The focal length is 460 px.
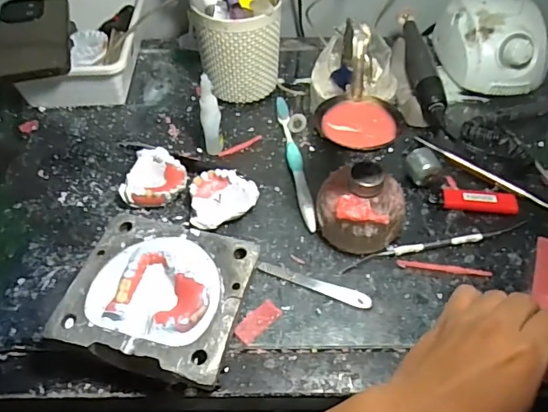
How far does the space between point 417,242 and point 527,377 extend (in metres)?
0.163

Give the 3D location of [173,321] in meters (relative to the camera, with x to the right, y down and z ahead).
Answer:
(-0.071, 0.082, 0.326)

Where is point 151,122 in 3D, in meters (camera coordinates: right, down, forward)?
(-0.139, -0.095, 0.527)

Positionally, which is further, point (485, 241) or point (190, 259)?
point (485, 241)

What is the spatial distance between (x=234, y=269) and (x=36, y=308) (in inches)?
6.73

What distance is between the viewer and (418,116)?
1.696 ft

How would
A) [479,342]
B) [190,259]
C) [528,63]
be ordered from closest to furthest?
1. [479,342]
2. [190,259]
3. [528,63]

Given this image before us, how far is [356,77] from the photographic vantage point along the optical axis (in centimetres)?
38.9

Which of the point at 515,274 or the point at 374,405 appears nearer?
the point at 374,405

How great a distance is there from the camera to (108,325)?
32.9cm

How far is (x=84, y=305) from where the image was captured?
339mm

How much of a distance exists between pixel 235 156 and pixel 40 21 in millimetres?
284

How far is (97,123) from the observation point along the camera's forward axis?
20.68 inches

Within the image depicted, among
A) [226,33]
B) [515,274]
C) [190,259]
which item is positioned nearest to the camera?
[190,259]

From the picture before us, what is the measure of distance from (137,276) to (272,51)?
0.295 m

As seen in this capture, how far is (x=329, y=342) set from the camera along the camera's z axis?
36.4 centimetres

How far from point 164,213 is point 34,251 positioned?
0.119 meters

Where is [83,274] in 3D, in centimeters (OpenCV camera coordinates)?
(-14.6, 5.3, 35.3)

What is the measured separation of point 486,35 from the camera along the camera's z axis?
523 millimetres

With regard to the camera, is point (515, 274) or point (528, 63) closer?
point (515, 274)

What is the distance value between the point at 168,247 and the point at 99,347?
3.47 inches

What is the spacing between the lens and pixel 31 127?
52.0 cm

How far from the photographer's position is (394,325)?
370mm
